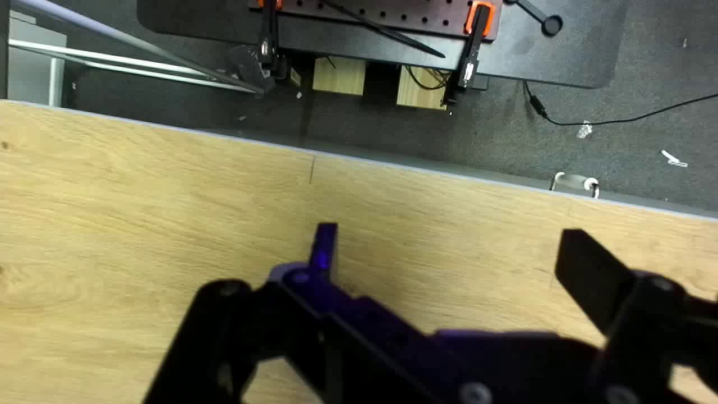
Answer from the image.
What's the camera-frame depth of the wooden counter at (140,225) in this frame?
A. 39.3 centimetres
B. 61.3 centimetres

A.

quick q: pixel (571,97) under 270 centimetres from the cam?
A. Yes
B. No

A.

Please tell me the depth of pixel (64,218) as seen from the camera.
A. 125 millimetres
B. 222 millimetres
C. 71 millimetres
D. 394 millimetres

D.

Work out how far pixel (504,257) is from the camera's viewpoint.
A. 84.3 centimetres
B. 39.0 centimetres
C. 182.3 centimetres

B.

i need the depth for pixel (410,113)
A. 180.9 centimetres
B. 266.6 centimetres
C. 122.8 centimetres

C.

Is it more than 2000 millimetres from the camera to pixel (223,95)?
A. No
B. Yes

A.

